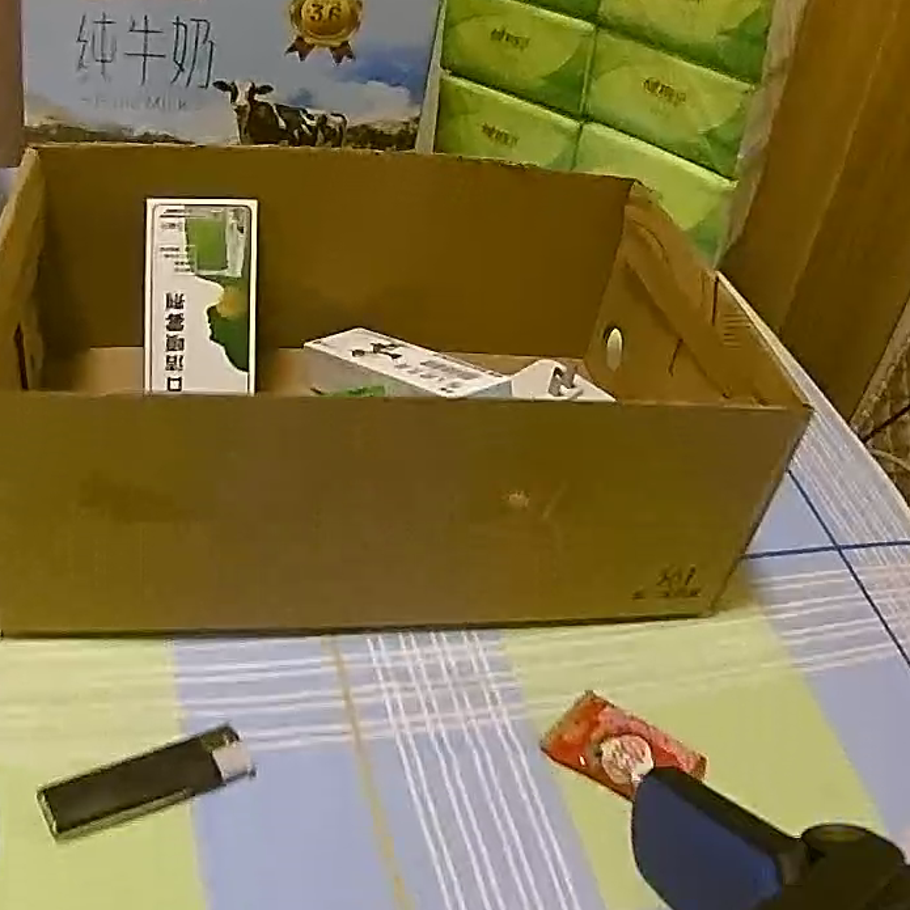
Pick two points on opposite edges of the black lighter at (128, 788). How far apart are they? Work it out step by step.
Physical size ≈ 8.0 cm
Opposite edges: (46, 819), (247, 745)
Size in the image = sqrt((247 - 46)^2 + (819 - 745)^2) = 214 px
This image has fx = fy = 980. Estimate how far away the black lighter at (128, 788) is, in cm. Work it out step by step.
Depth = focal length * physical size / size in the image = 980 * 8.0 / 214 = 36.6 cm
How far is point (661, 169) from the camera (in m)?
0.66
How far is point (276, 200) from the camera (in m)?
0.48
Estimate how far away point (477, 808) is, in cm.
36.4
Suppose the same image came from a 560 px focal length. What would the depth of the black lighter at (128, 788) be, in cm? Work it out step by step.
Depth = focal length * physical size / size in the image = 560 * 8.0 / 214 = 20.9 cm
